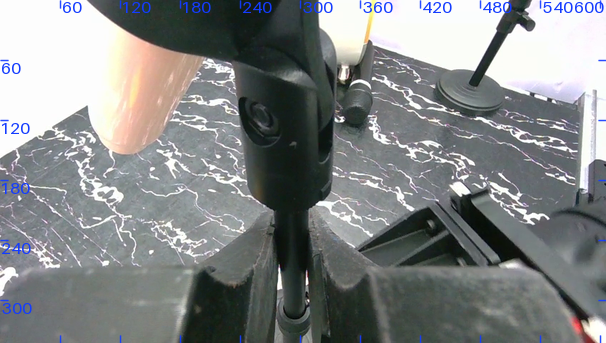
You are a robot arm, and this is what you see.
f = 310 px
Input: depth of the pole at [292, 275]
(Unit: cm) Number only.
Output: 11.5
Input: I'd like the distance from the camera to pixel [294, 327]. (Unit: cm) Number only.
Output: 13.0
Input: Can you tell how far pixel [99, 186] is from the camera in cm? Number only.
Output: 40.2
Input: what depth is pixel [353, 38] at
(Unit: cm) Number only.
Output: 44.8
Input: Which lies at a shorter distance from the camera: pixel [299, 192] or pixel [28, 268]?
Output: pixel [299, 192]
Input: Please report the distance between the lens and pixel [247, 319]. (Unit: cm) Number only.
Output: 5.4
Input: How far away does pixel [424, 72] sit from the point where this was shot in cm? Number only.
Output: 58.1
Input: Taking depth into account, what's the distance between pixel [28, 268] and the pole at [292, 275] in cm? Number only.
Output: 37.1
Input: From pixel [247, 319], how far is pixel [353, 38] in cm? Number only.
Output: 46.1
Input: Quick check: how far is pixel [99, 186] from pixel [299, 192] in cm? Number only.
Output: 40.6
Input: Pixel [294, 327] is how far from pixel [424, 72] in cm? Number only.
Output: 57.3
